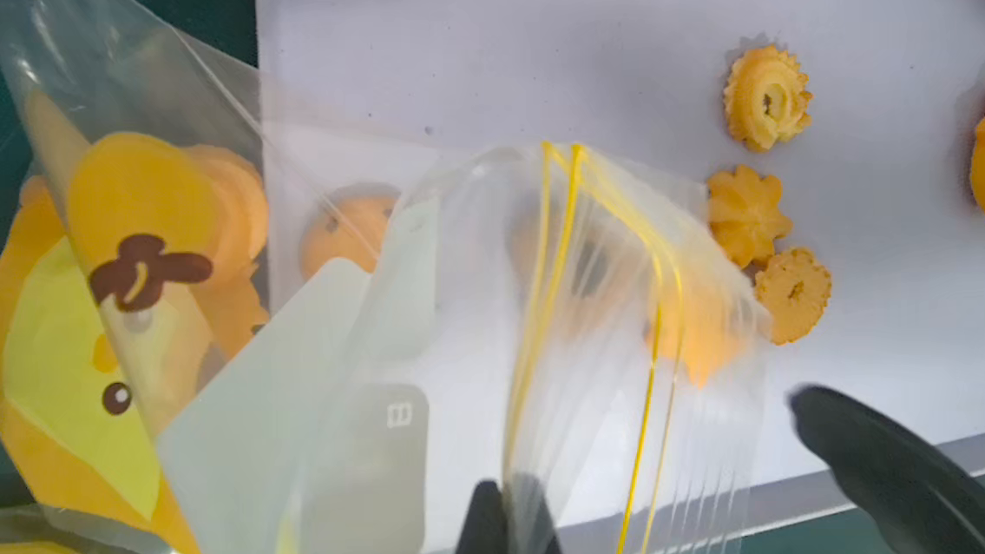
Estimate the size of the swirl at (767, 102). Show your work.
Actual span: about 3.7 cm
Edge pixels: (757, 49), (776, 143)
Span in pixels = sqrt((776 - 757)^2 + (143 - 49)^2) = 96 px
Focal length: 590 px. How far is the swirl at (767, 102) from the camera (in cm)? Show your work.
Distance = focal length * actual span / span in pixels = 590 * 3.7 / 96 = 22.7 cm
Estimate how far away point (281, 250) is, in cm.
18.8
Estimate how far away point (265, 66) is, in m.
0.183
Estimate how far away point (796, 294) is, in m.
0.247
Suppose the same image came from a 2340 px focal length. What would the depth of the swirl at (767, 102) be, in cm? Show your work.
Distance = focal length * actual span / span in pixels = 2340 * 3.7 / 96 = 90.2 cm
